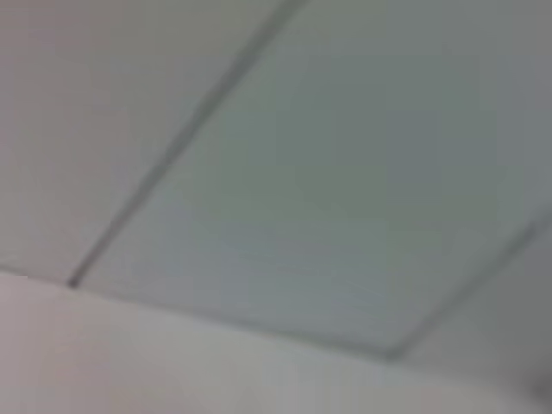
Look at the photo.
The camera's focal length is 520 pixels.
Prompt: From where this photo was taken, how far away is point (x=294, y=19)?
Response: Approximately 33.1 centimetres.

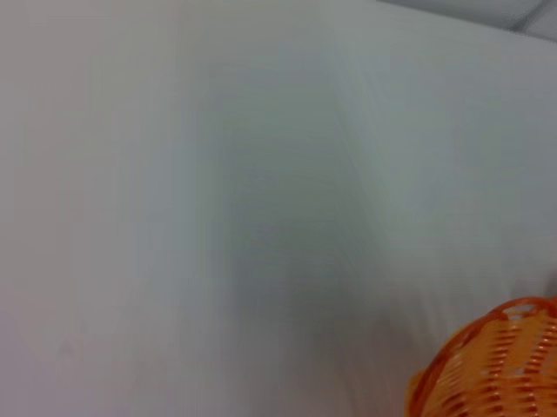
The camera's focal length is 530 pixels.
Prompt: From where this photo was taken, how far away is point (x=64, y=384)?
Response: Approximately 21.1 centimetres.

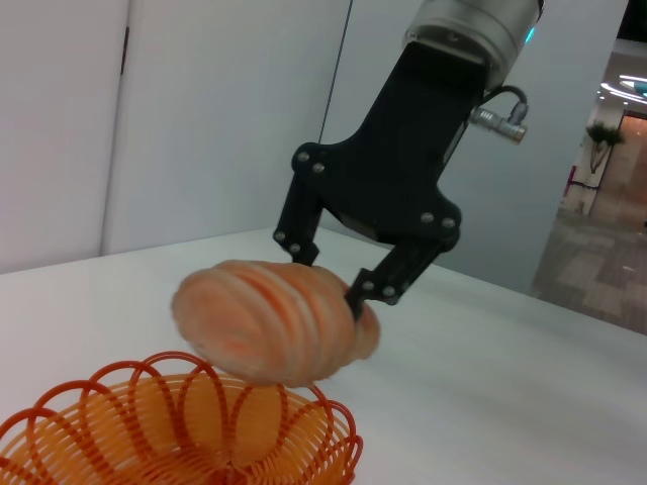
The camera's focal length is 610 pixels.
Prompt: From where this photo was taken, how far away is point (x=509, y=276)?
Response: Approximately 95.8 centimetres.

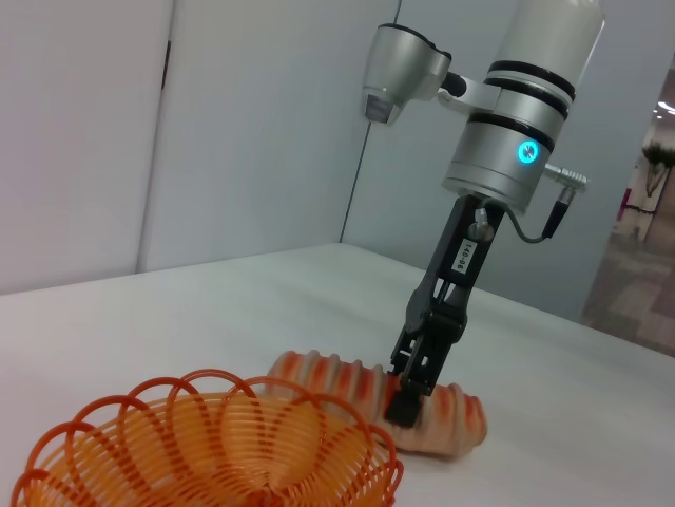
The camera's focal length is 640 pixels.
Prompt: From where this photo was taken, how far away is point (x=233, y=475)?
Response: Approximately 32.1 centimetres.

